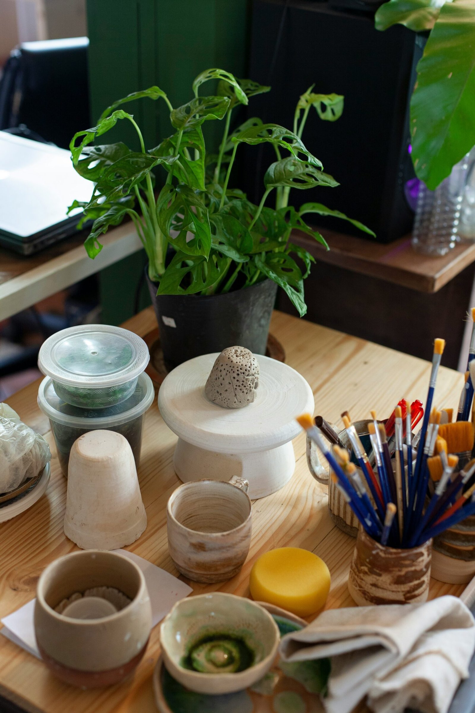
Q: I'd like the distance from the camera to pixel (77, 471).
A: 1051 mm
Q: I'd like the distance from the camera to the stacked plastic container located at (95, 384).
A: 1096 mm
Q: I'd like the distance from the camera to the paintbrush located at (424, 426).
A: 1023 mm
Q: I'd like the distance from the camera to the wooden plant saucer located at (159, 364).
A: 1366 mm
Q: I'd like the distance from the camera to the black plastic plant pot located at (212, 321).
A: 1259 mm
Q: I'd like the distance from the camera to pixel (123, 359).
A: 1136 mm
